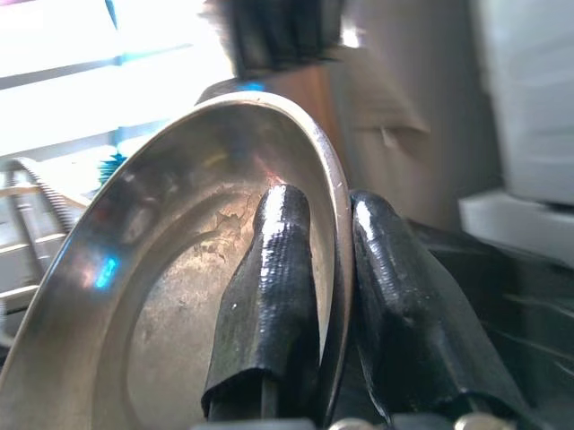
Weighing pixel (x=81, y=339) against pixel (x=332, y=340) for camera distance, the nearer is pixel (x=332, y=340).
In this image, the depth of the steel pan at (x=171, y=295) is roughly 0.17 metres.
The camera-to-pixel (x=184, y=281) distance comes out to 0.17 metres.
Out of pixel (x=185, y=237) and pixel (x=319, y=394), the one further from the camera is pixel (x=185, y=237).
